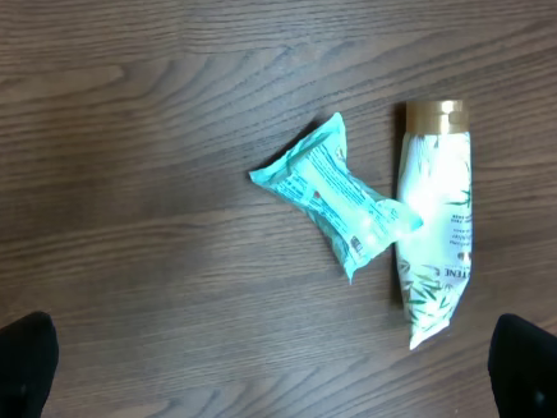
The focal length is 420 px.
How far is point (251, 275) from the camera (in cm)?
36.0
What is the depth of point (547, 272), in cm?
40.5
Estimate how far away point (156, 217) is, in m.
0.341
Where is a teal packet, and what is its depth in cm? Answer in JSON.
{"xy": [363, 220], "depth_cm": 33.0}
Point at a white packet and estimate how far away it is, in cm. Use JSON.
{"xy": [434, 249], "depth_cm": 34.4}
